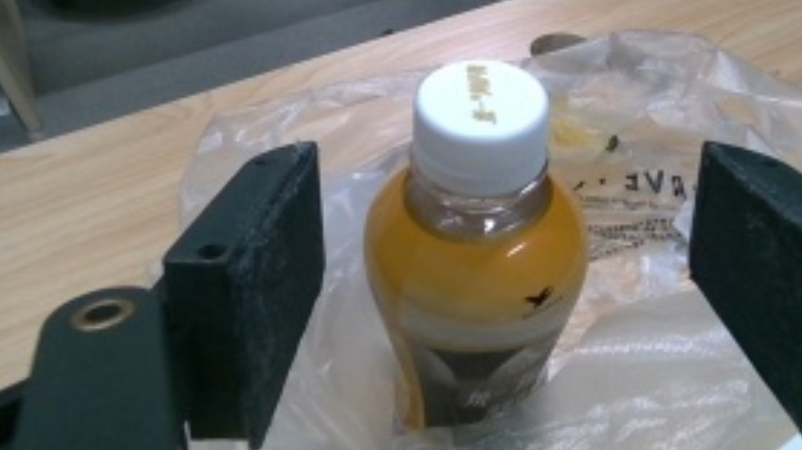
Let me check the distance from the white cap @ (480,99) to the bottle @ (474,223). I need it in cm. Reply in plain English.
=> That's roughly 2.8 centimeters.
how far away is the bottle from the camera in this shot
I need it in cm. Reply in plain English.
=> Roughly 14.2 centimeters.
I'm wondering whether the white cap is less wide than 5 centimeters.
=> yes
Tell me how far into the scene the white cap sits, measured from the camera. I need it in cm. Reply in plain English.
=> Close to 13.5 centimeters.
